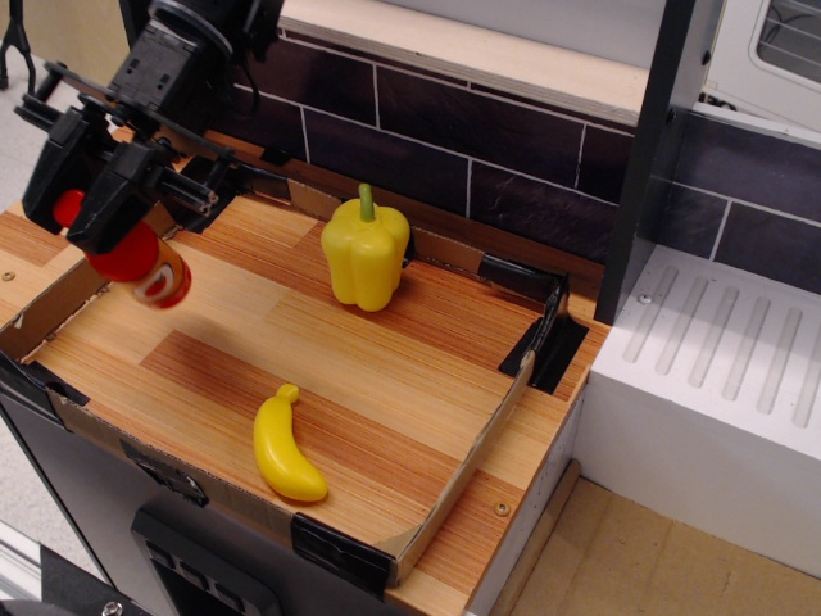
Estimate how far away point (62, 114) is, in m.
0.33
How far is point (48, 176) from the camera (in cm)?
32.9
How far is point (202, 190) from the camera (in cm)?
33.2
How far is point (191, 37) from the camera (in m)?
0.34
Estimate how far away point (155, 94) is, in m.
0.34
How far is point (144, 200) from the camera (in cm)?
34.0
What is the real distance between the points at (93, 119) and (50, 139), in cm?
2.0
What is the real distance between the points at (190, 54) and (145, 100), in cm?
2.8
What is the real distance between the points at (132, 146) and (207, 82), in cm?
5.1
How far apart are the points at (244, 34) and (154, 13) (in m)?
0.04
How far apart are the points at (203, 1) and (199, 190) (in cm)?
8.5
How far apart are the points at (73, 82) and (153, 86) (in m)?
0.04
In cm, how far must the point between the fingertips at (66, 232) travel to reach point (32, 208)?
1.7
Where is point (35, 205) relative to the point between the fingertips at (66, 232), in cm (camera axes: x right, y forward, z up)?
-0.8, -1.1, 1.0
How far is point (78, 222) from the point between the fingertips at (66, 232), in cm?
1.8
